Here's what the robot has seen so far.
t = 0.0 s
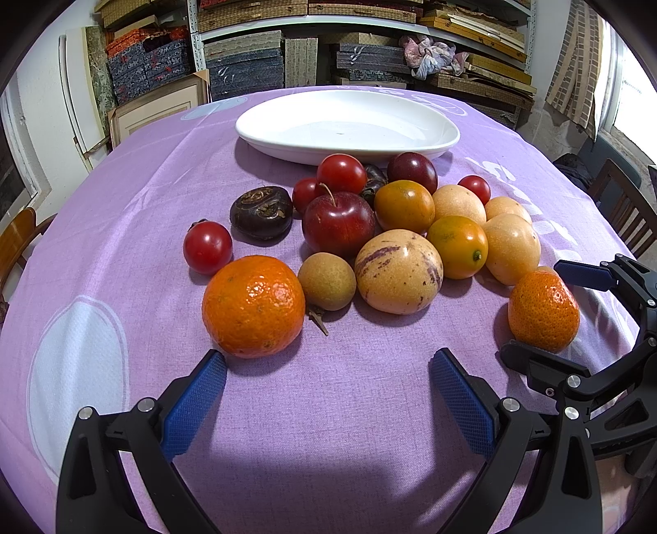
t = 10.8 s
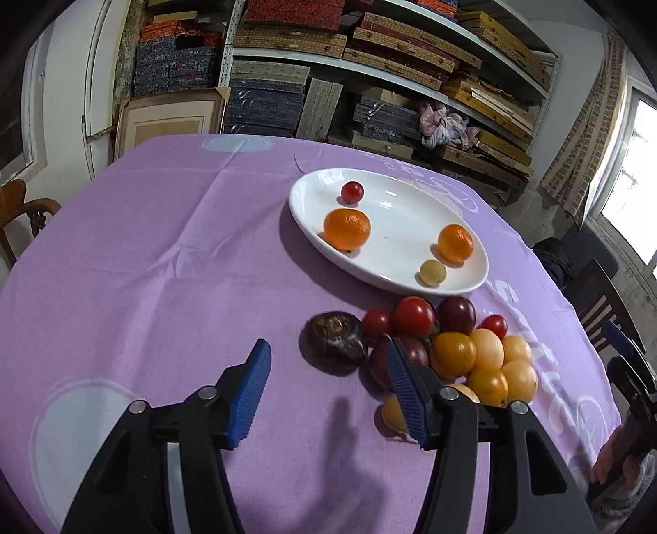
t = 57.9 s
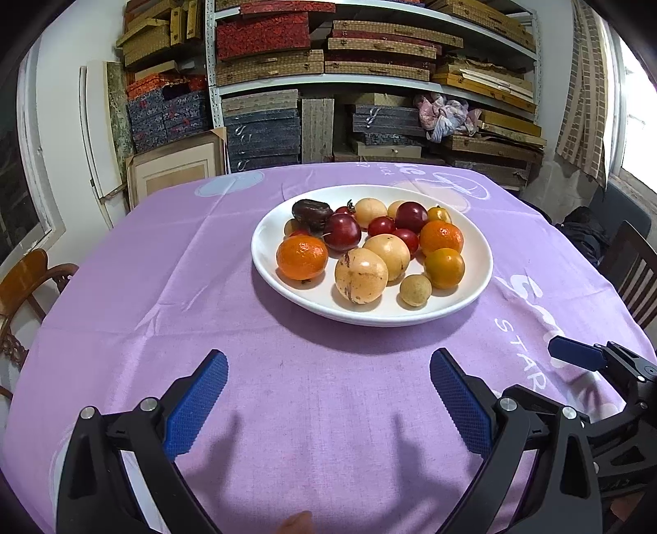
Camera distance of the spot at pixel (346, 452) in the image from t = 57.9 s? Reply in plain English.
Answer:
13.1 cm from the camera.
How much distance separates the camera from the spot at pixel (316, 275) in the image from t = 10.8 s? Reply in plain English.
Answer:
Estimated at 23.6 cm.
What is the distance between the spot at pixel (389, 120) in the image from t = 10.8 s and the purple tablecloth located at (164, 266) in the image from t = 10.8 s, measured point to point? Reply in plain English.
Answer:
About 131.4 cm, straight-line.
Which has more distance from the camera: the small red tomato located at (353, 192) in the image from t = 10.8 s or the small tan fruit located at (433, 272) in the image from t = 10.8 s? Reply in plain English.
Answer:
The more distant is the small red tomato.
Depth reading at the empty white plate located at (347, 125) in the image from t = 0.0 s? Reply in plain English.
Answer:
Estimated at 27.3 cm.
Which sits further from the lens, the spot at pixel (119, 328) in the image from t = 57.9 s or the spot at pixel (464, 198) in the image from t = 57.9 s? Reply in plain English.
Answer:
The spot at pixel (464, 198) in the image from t = 57.9 s is further.
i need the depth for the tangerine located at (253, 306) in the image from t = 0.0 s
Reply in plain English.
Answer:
8.8 cm, roughly.
